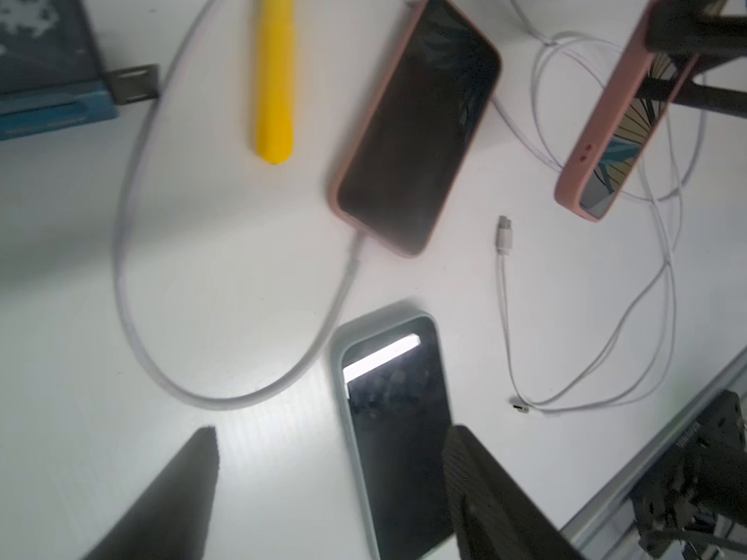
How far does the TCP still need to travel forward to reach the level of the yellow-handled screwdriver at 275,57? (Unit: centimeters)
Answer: Around 13.9cm to go.
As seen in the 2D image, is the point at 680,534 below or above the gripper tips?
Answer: The point at 680,534 appears below the gripper tips in the 2D image.
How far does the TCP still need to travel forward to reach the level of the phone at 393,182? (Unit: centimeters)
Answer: Around 14.5cm to go.
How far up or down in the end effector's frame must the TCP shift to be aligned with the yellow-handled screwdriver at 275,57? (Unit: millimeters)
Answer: Move 81mm up.
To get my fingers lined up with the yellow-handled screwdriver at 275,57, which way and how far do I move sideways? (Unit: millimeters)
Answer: It comes to 28mm left.
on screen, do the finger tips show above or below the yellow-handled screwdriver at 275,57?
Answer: In the image, the finger tips are below the yellow-handled screwdriver at 275,57.
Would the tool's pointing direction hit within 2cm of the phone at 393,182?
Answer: no
